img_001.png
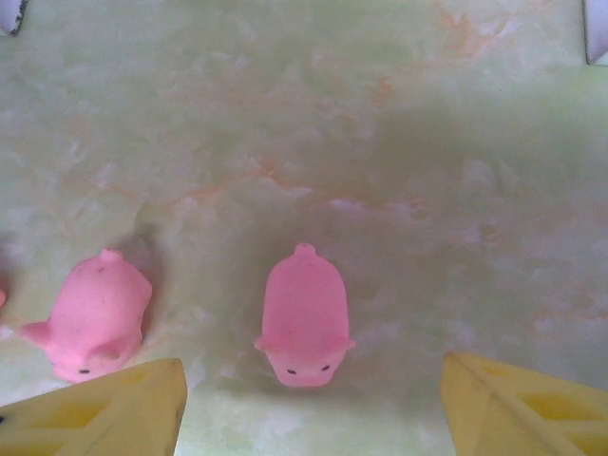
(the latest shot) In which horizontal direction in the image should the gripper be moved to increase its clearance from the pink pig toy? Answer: Right
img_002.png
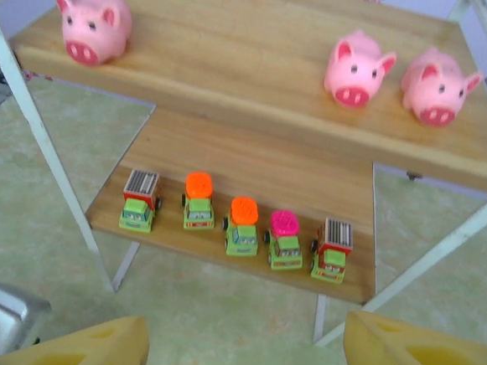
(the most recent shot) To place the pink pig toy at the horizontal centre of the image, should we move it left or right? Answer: Right
